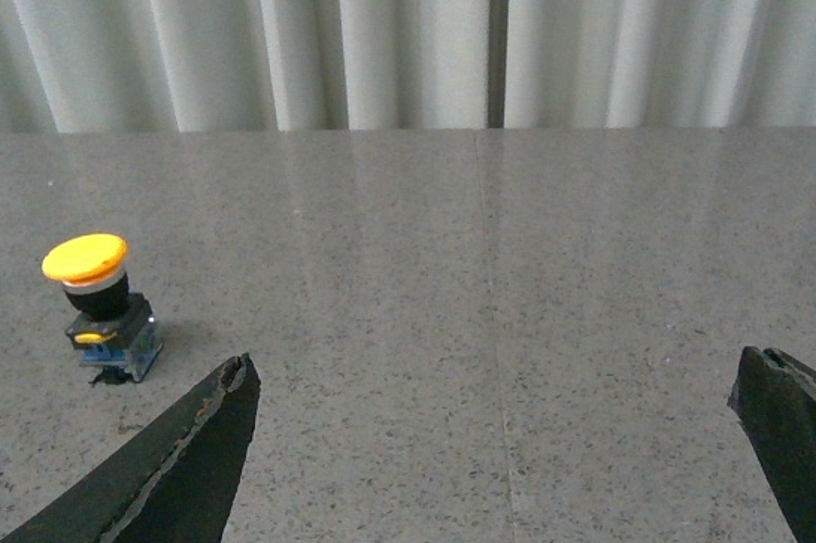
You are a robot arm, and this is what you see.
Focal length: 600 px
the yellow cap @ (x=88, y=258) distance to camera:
29.2 centimetres
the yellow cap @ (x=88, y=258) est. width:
3.8 centimetres
